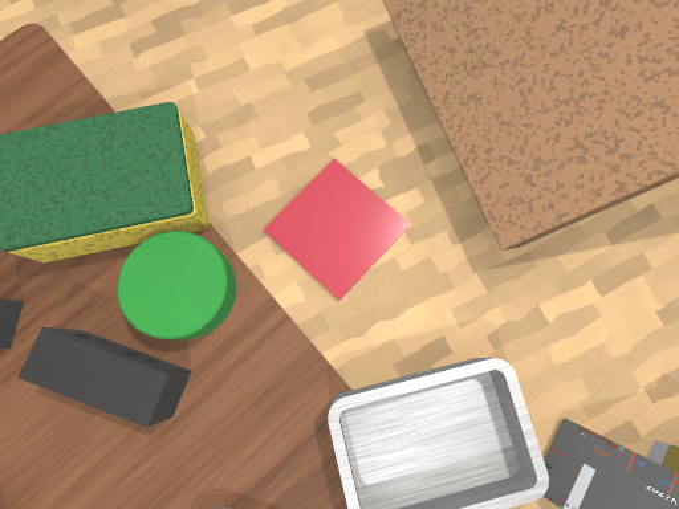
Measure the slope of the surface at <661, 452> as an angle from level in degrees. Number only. 90
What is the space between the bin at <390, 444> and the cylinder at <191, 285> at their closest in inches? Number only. 2.9
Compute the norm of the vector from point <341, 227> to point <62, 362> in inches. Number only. 6.1
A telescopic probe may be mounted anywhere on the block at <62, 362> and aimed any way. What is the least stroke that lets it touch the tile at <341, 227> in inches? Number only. 3.2
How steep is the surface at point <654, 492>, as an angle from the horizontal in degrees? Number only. 46
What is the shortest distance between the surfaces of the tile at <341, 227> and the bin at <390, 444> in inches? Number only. 1.9
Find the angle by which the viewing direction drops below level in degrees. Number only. 78
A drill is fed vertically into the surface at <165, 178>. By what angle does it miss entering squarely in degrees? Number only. 0
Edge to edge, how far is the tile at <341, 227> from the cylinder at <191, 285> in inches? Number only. 1.0
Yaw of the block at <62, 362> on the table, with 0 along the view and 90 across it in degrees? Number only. 72
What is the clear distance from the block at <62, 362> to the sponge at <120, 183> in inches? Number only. 1.7
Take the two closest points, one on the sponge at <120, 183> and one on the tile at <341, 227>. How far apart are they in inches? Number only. 1.2
